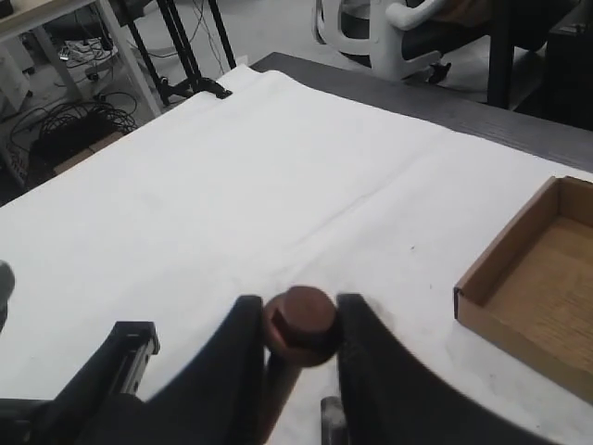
Prompt: what is distance of point x=82, y=17 to the camera
(in centimeters) A rough figure will do. Say it as you would aloud.
Response: two hundred sixty-four centimetres

Prompt: What's the range from the camera to point x=95, y=90 (centimeters)? A rough figure will do. Say it as you would aloud.
Response: two hundred ninety centimetres

Prompt: Nearer to camera: point x=567, y=99, or point x=307, y=216?
Response: point x=307, y=216

